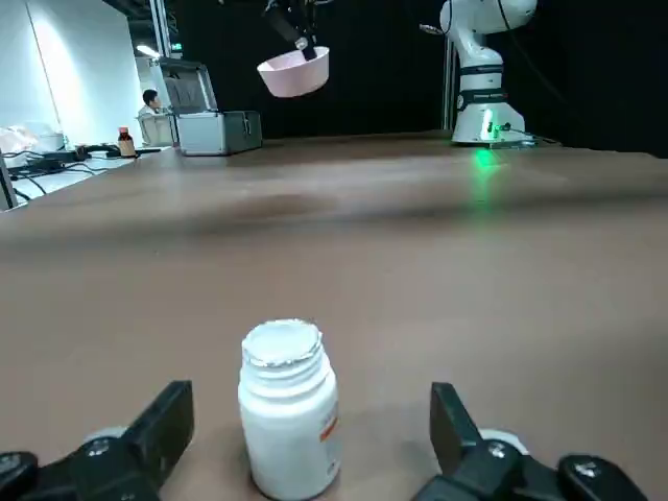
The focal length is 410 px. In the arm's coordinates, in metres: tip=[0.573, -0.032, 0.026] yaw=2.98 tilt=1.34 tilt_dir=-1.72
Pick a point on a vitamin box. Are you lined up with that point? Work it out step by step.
Vitamin box: at (289, 405)
Going straight down, the gripper lands at: (314, 387)
Error right in the picture ≈ -0.005 m
Error up in the picture ≈ -0.025 m
Picture right, in the arm's axes = (cos(yaw), sin(yaw)) = (cos(2.98), sin(2.98)) = (-0.987, 0.161)
Picture up, in the arm's axes = (-sin(yaw), cos(yaw)) = (-0.161, -0.987)
Move = error right × picture right + error up × picture up = -0.005 × (-0.987, 0.161) + (-0.025) × (-0.161, -0.987) = (0.009, 0.024) m
Target = tip + move = (0.573, -0.032) + (0.009, 0.024) = (0.582, -0.008) m
Length of the move = √(0.009² + 0.024²) = 0.026 m
Lined up (within 0.02 m)? 0.026 ≥ 0.02, so no
